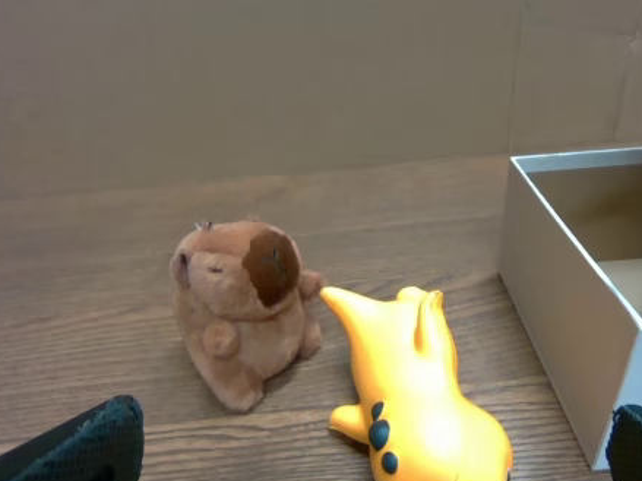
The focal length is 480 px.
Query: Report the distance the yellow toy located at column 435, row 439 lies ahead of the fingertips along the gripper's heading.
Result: About 3.0 inches, forward only.
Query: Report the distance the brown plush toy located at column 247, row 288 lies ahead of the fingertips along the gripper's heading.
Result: About 6.0 inches, forward only.
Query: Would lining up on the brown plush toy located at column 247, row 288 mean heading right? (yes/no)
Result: No.
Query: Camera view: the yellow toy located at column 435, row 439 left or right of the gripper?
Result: Should be right.
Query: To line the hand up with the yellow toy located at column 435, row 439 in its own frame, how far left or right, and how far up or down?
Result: You'd move 0.9 inches right and 3.4 inches down.
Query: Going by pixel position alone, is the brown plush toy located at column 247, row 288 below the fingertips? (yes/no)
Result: No.
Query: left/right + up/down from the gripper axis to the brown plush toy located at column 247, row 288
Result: Move 2.8 inches left and 2.3 inches down.
